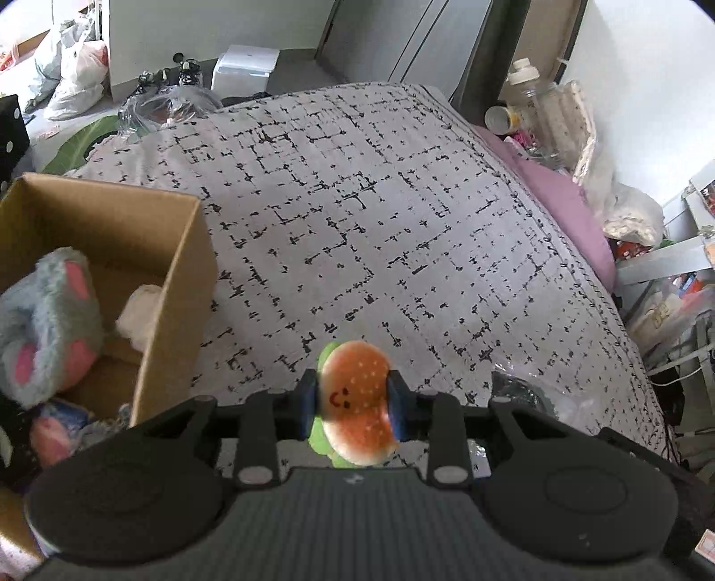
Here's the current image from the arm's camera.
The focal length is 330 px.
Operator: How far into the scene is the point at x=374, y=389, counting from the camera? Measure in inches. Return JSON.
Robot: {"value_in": 5.2}
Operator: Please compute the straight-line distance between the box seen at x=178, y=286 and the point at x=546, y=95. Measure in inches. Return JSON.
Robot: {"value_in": 26.3}
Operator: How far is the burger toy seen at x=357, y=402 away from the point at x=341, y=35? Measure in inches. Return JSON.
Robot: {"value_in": 57.3}
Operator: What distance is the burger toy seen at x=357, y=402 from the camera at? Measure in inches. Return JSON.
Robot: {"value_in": 5.1}
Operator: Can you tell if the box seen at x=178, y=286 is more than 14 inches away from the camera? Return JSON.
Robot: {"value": false}
